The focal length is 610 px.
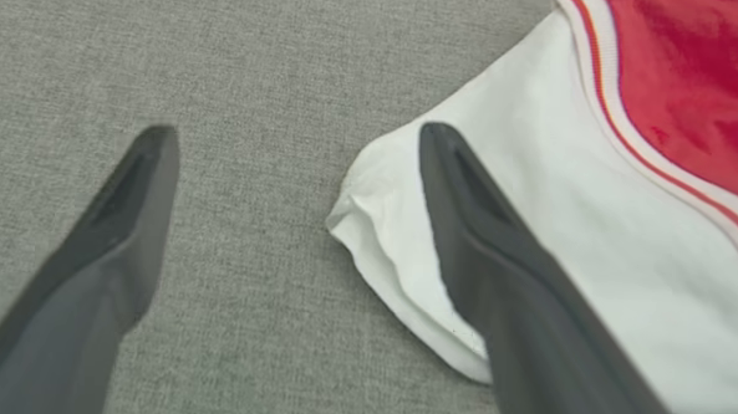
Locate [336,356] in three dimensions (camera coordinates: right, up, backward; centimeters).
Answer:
(-0.9, -3.8, -16.8)

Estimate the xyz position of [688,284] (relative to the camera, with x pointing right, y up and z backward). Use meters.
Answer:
(0.085, -0.020, -0.182)

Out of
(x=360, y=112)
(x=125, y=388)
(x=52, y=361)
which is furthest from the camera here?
(x=360, y=112)

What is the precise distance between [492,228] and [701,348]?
4.85 inches

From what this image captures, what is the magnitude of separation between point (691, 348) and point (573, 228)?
42mm

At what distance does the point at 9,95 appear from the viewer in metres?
0.18

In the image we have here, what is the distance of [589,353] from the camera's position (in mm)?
72

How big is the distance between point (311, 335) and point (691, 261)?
0.10m

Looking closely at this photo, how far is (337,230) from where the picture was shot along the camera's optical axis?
0.586ft

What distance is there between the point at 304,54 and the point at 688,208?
0.13 m

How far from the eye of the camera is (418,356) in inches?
6.83

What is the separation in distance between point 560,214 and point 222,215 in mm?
97

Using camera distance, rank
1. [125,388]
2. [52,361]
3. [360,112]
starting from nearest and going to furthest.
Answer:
[52,361], [125,388], [360,112]

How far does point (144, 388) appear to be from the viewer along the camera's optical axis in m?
0.15

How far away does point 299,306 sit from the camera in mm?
171

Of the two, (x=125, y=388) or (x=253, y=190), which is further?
(x=253, y=190)

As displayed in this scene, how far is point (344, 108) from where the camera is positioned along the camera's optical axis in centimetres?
20.6

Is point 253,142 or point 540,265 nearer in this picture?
point 540,265

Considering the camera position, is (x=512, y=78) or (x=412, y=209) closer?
(x=412, y=209)

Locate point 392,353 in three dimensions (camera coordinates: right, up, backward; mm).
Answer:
(5, -38, -172)

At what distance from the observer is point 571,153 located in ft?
0.63

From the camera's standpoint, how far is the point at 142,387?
0.499 feet

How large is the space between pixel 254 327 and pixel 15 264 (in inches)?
2.63
